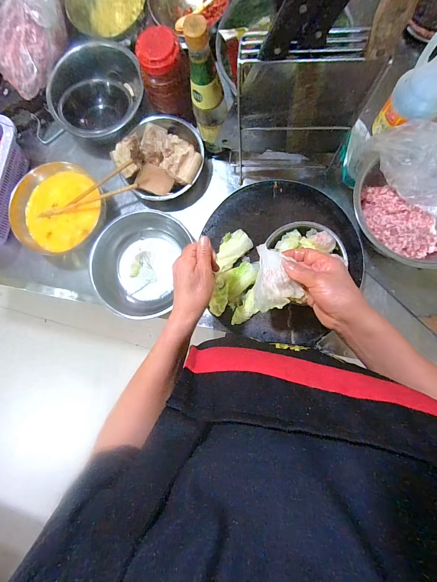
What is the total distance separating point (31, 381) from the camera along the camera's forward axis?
152.4 centimetres

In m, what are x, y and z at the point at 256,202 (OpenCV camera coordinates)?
(0.076, -0.177, 0.551)

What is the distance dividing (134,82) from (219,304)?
0.54 metres

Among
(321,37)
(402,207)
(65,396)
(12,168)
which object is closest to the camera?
(321,37)

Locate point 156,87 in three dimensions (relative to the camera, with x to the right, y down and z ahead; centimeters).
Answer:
(-11.9, -39.3, 53.3)

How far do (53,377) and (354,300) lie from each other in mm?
1699

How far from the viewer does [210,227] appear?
1.832ft

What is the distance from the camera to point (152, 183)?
0.59 metres

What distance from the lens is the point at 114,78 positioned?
60.3cm

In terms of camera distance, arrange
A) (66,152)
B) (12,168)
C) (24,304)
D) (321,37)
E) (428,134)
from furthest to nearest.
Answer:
(24,304) → (66,152) → (12,168) → (428,134) → (321,37)

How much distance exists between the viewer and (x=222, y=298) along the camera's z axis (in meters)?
0.52

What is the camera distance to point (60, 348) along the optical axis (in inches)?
59.71

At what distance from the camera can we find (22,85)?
0.56m

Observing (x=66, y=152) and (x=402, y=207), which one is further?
(x=66, y=152)

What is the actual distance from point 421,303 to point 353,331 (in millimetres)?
300

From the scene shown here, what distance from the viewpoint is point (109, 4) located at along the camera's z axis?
61.6 centimetres

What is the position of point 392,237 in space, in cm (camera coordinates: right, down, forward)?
(32.5, -10.0, 51.4)

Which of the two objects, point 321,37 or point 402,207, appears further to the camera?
point 402,207

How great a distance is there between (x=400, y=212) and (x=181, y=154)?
1.415ft

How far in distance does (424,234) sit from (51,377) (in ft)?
5.82

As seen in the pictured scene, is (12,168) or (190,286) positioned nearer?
(190,286)

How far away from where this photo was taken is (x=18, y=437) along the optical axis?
5.266 ft

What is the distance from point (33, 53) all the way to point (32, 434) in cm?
184.0
